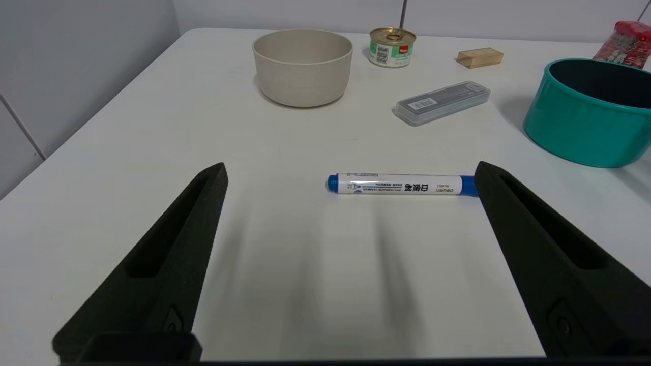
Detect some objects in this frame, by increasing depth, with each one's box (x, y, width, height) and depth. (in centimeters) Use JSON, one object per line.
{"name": "whiteboard marker", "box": [328, 173, 150, 24], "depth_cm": 26.1}
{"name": "teal bowl", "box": [524, 59, 127, 109], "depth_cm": 27.4}
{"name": "beige bowl", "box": [253, 29, 100, 78], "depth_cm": 32.6}
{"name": "gray plastic case", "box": [394, 81, 96, 45], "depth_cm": 34.9}
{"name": "tin can", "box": [369, 27, 48, 41], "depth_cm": 44.7}
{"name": "wooden block", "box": [456, 47, 48, 22], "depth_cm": 46.8}

